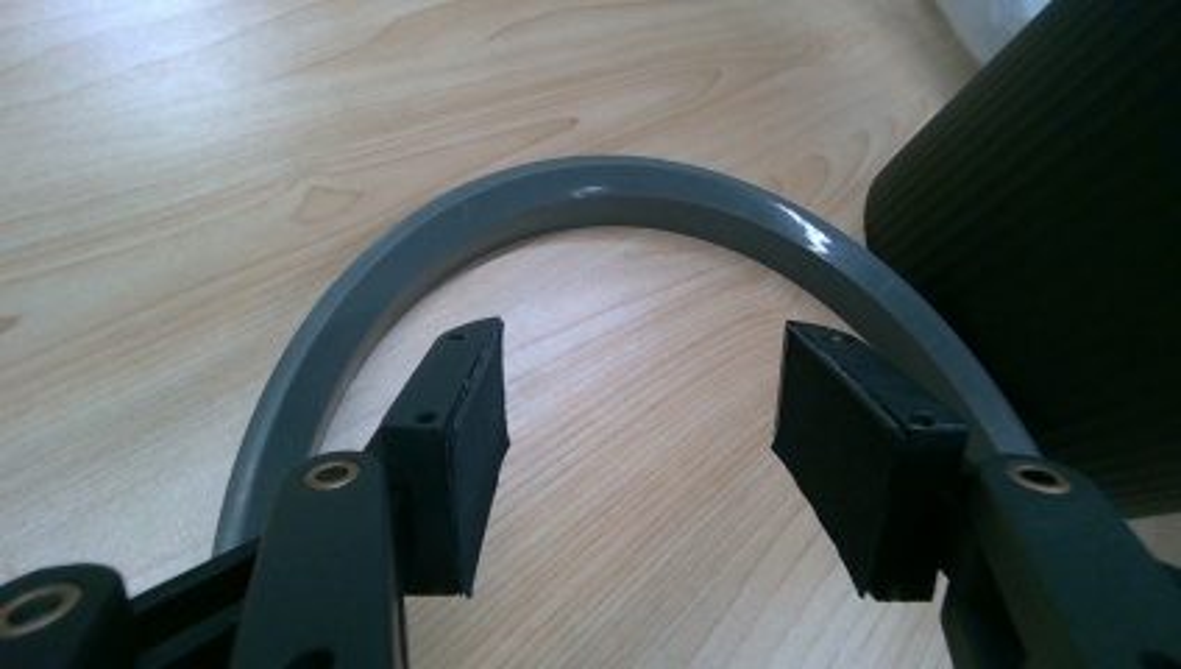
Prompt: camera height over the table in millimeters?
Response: 151

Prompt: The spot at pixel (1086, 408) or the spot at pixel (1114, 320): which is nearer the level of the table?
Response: spot at pixel (1086, 408)

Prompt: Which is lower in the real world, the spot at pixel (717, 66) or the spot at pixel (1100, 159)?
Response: spot at pixel (717, 66)

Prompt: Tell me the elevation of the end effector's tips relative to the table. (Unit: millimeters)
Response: 60

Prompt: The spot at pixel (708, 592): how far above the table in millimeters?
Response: 0

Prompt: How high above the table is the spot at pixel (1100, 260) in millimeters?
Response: 72

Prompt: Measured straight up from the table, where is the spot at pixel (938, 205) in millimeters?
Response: 36

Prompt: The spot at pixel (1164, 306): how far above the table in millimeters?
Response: 77

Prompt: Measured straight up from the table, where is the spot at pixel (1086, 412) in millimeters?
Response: 39

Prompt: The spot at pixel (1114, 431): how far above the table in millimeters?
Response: 41

